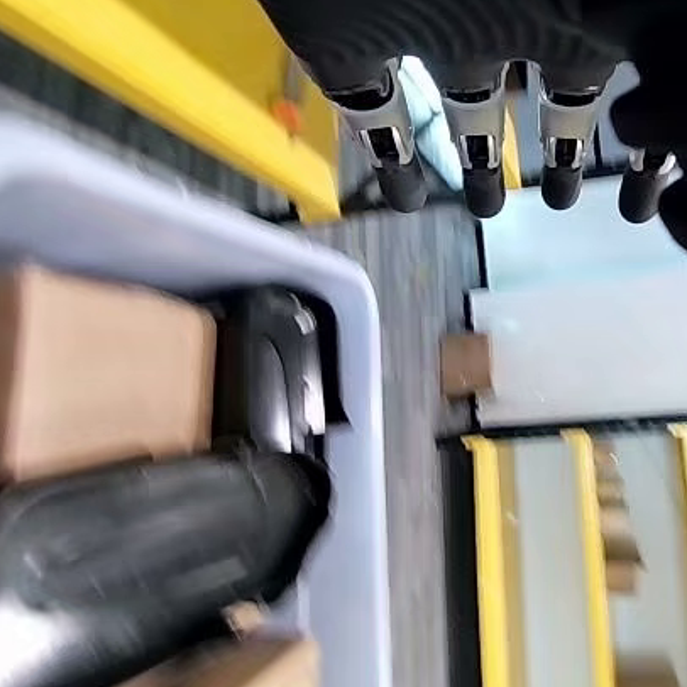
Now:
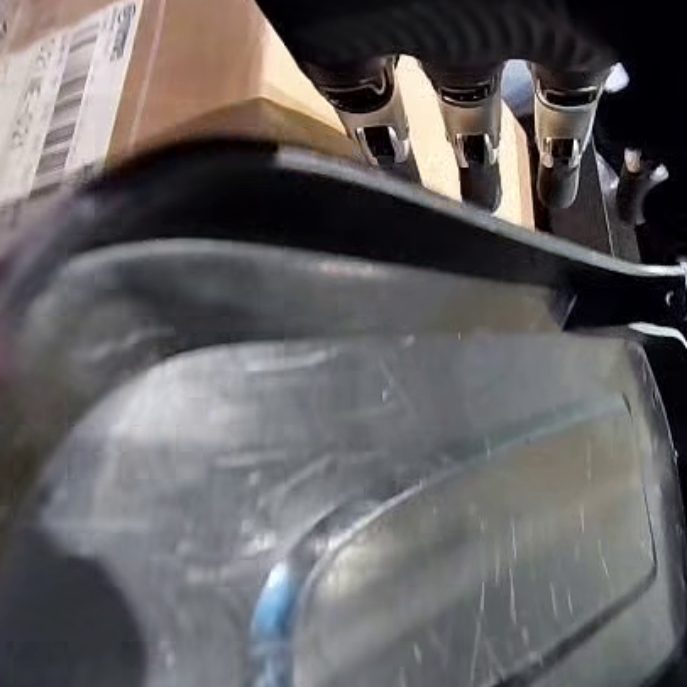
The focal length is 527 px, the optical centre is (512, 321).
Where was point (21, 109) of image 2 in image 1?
out of view
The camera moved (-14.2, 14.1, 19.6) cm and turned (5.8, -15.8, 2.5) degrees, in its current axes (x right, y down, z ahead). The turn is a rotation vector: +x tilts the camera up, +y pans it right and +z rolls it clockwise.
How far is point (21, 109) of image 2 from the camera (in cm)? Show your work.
Same point in image 1: out of view, so can't triangulate
Depth by eye ≈ 18.4 cm
